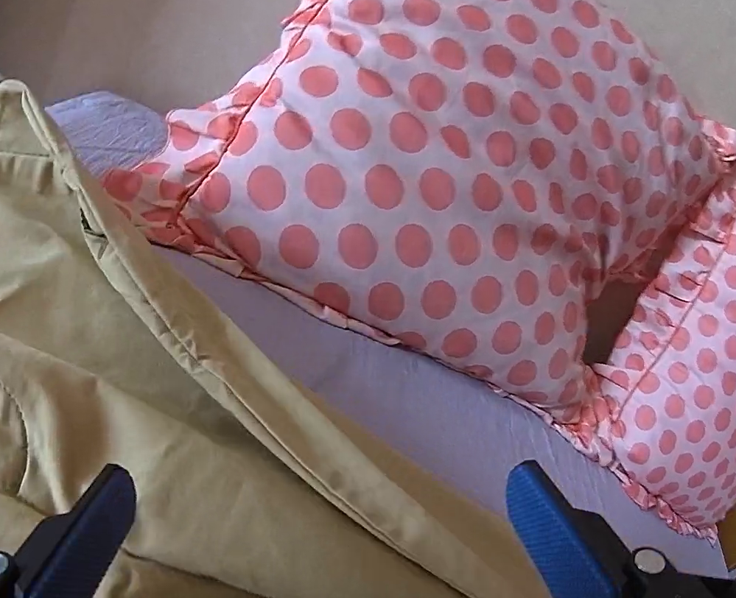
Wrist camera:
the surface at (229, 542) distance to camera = 14.2 cm
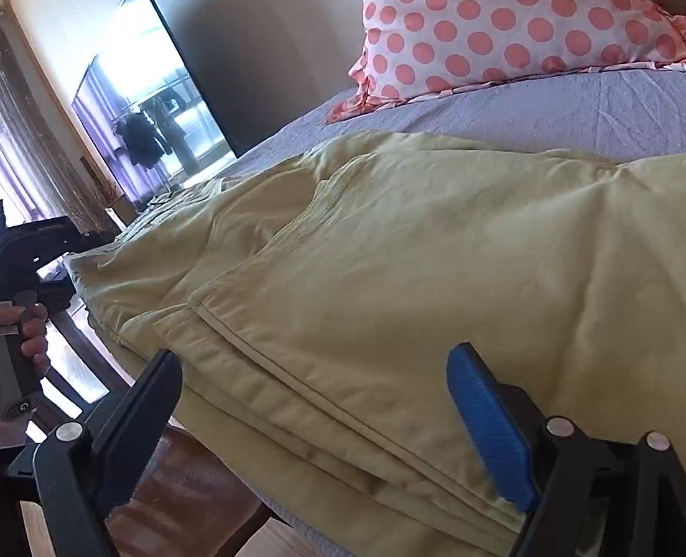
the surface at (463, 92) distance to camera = 39.2 cm
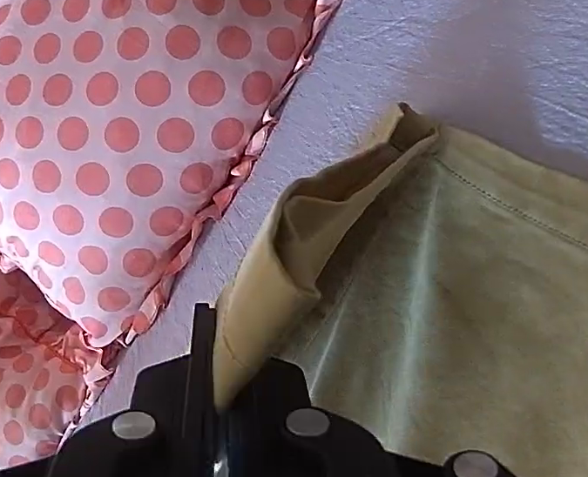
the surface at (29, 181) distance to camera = 42.5 cm
